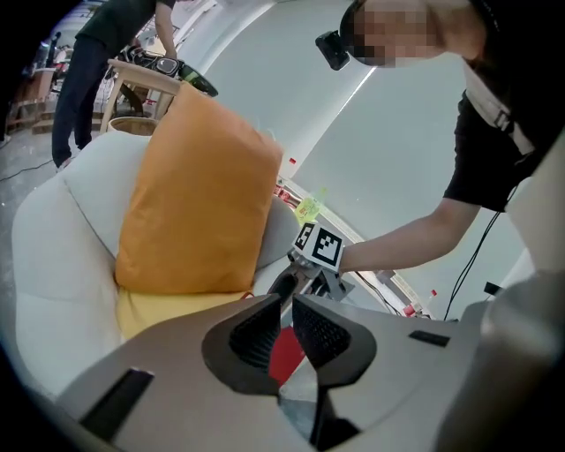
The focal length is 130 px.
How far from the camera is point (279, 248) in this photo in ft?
1.634

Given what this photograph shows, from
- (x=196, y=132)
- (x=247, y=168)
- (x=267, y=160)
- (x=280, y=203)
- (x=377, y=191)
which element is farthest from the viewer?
(x=377, y=191)

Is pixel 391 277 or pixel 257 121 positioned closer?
pixel 391 277

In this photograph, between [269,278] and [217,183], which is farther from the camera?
[269,278]

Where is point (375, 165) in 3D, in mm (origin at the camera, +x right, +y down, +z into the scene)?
(493, -334, 604)

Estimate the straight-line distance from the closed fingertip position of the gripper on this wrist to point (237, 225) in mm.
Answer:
258

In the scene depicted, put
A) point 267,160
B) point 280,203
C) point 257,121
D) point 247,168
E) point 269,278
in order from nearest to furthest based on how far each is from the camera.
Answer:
point 247,168
point 267,160
point 269,278
point 280,203
point 257,121

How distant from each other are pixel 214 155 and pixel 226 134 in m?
0.063

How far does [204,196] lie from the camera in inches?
10.08

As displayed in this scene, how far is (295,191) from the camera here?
76.9cm

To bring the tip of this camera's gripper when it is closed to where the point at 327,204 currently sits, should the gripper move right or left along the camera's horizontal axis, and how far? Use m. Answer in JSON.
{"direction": "right", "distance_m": 0.242}

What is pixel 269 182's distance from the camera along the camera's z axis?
0.378m

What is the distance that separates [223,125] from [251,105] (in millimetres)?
919

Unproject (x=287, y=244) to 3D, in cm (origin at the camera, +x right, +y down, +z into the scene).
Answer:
(1.1, 6.8, 52.0)

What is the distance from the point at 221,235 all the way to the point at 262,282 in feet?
0.732

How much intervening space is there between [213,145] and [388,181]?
79.9 centimetres

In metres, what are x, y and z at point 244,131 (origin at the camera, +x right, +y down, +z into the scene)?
(-0.105, -0.255, 0.302)

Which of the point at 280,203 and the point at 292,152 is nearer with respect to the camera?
the point at 280,203

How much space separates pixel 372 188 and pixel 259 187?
0.620m

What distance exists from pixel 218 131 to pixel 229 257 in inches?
12.06

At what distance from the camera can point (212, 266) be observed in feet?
0.980

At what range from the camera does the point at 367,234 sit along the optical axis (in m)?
0.691

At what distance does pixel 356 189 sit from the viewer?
0.675 m

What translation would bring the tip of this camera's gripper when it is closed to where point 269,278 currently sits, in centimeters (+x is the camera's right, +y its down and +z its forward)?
(-6.0, 12.6, 33.3)

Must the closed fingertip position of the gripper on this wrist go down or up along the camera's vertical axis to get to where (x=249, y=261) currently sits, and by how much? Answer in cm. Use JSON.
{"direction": "down", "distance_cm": 4.8}

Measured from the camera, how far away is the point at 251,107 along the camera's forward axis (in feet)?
2.698

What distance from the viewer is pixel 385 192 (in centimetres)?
60.8
